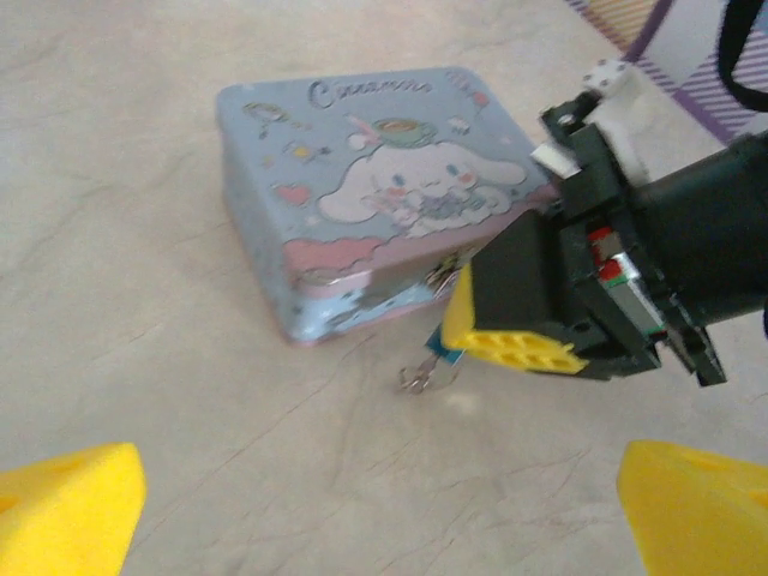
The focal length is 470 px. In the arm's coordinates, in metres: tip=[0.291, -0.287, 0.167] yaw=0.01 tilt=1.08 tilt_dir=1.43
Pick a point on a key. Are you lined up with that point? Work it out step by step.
Key: pixel (420, 378)
Going straight down, the gripper lands at: (291, 548)
Gap right in the picture ≈ 0.064 m
Gap up in the picture ≈ 0.086 m
Picture right, in the arm's axes = (cos(yaw), sin(yaw)) = (cos(0.01), sin(0.01)) = (1.000, 0.010)
Picture up, in the arm's axes = (-sin(yaw), cos(yaw)) = (-0.010, 1.000)
Move = gap right · picture right + gap up · picture up = 0.064 · (1.000, 0.010) + 0.086 · (-0.010, 1.000) = (0.063, 0.087) m
Goal = tip + move = (0.291, -0.287) + (0.063, 0.087) = (0.354, -0.200) m
Distance to move = √(0.063² + 0.087²) = 0.107 m
Lined up (within 0.02 m)? 0.107 ≥ 0.02, so no
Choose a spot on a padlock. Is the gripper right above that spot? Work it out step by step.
Padlock: pixel (436, 341)
Going straight down, the gripper lands at: (291, 548)
Gap right in the picture ≈ 0.059 m
Gap up in the picture ≈ 0.089 m
Picture right, in the arm's axes = (cos(yaw), sin(yaw)) = (cos(0.01), sin(0.01)) = (1.000, 0.010)
Picture up, in the arm's axes = (-sin(yaw), cos(yaw)) = (-0.010, 1.000)
Move = gap right · picture right + gap up · picture up = 0.059 · (1.000, 0.010) + 0.089 · (-0.010, 1.000) = (0.058, 0.090) m
Goal = tip + move = (0.291, -0.287) + (0.058, 0.090) = (0.349, -0.197) m
Distance to move = √(0.058² + 0.090²) = 0.107 m
Lined up (within 0.02 m)? 0.107 ≥ 0.02, so no
